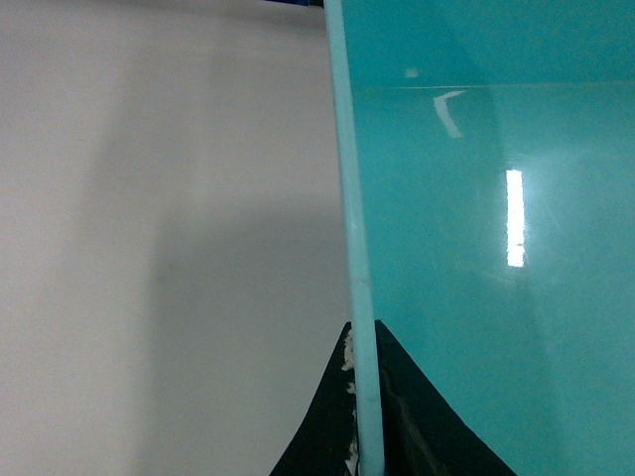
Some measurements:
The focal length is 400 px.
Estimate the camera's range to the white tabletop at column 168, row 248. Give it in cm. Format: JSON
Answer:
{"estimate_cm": 26.2}
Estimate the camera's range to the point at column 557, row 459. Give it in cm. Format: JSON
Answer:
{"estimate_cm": 15.6}
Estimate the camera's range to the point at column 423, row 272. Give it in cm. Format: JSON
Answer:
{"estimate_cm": 17.4}
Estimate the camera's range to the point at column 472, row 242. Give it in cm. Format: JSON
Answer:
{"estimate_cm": 17.9}
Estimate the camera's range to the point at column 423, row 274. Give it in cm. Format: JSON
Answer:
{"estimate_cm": 17.3}
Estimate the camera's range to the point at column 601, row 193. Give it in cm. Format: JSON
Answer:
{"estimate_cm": 19.0}
